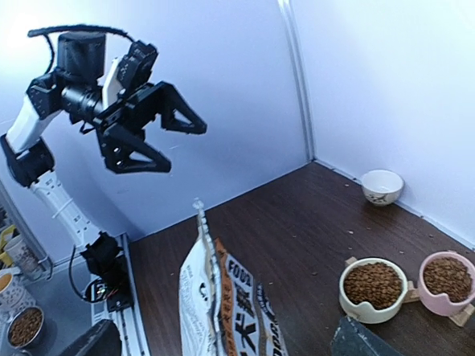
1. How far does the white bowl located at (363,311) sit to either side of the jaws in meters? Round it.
right: 0.23 m
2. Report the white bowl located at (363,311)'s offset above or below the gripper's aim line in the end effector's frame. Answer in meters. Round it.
down: 0.24 m
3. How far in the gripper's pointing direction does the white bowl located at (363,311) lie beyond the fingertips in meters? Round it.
0.20 m
